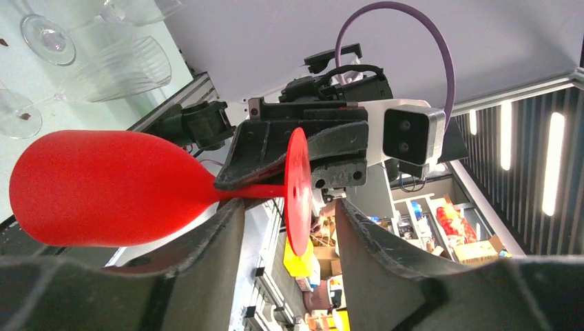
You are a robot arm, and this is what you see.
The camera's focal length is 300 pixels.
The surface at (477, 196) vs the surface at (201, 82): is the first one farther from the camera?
Yes
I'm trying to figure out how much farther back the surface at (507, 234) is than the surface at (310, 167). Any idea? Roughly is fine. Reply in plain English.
The distance from the camera to the surface at (507, 234) minus the distance to the surface at (310, 167) comes out to 382 centimeters.
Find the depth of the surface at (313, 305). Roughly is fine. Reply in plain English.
Relative to the camera, the surface at (313, 305) sits at a depth of 361 centimeters.
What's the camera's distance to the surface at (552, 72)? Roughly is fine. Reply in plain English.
Measured from the camera, the surface at (552, 72) is 76 centimeters away.
